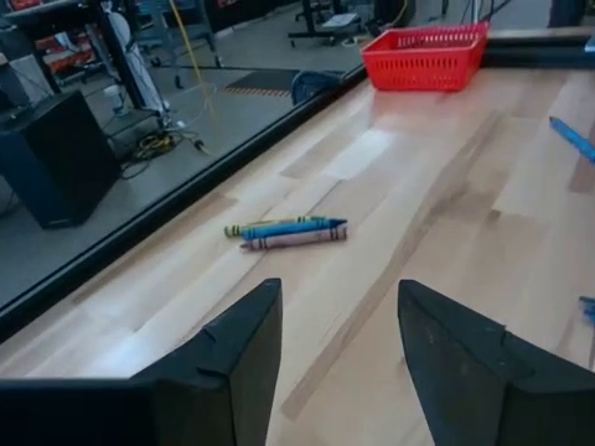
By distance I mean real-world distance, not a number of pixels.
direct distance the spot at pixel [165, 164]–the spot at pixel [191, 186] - 2.4 m
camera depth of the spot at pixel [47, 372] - 0.3 m
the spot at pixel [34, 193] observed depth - 2.1 m
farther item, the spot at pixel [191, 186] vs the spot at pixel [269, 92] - the spot at pixel [269, 92]
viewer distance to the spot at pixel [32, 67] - 2.7 m
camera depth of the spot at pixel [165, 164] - 2.7 m
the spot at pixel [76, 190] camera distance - 2.2 m
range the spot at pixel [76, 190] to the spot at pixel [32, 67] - 1.1 m
